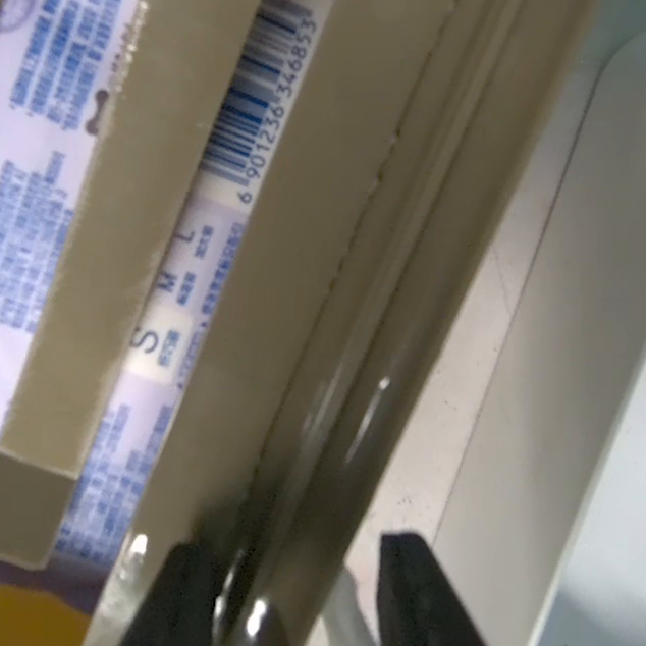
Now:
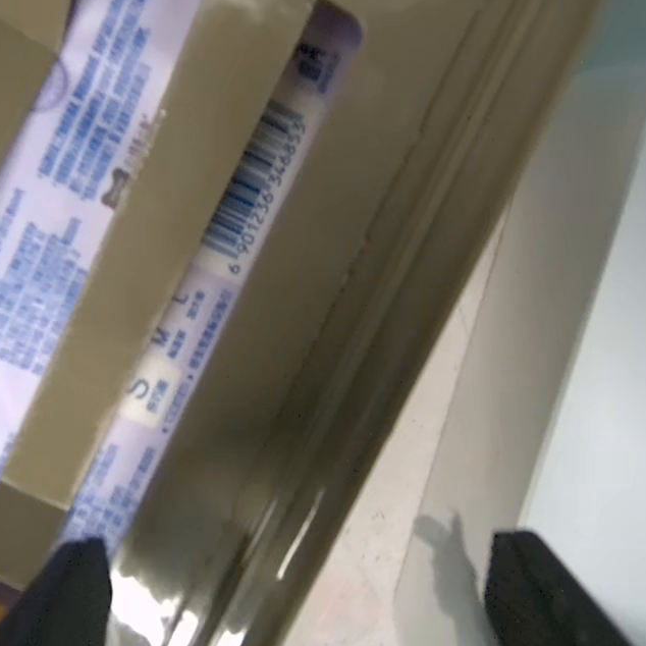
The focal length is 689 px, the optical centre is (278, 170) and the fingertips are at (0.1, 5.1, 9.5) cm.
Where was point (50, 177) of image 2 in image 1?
[25, 107]
